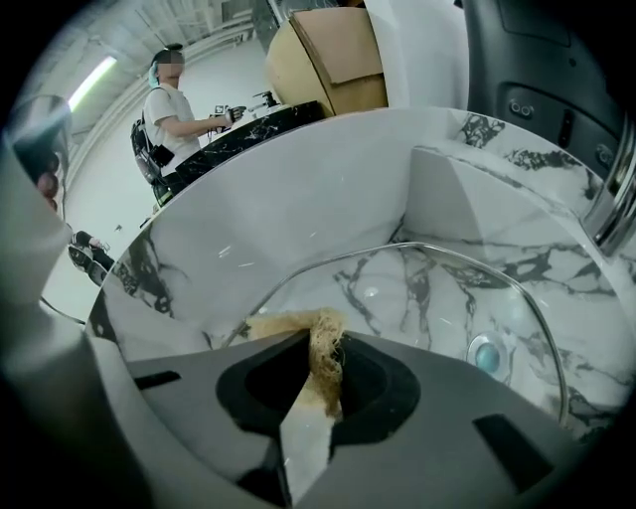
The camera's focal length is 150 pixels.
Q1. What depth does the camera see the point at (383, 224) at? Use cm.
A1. around 18.3 cm

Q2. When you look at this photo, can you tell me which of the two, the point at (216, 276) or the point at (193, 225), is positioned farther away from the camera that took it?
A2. the point at (216, 276)

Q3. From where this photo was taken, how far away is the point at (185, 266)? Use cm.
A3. around 9.8 cm

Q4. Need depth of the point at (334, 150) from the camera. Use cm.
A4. around 9.7 cm

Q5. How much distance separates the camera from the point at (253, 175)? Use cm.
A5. around 8.6 cm

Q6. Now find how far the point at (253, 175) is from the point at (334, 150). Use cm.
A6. around 6.0 cm

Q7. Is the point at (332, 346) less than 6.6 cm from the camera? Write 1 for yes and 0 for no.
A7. 0

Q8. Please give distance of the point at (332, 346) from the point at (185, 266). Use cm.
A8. around 12.9 cm

